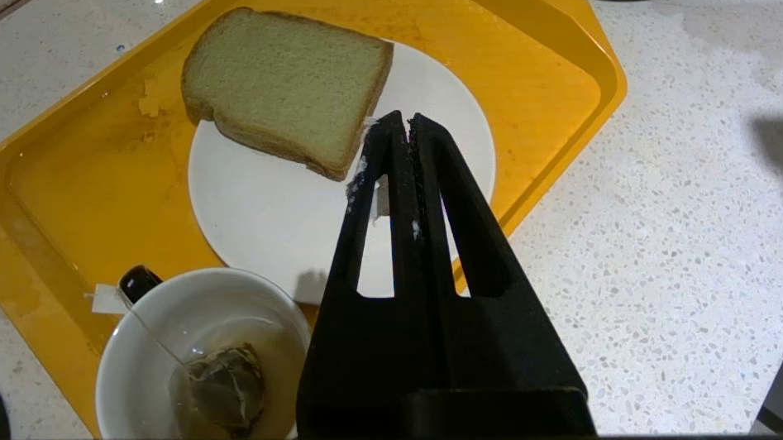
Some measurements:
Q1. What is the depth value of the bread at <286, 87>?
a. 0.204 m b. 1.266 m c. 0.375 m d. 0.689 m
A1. c

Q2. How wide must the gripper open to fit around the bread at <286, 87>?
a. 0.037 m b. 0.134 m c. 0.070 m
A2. b

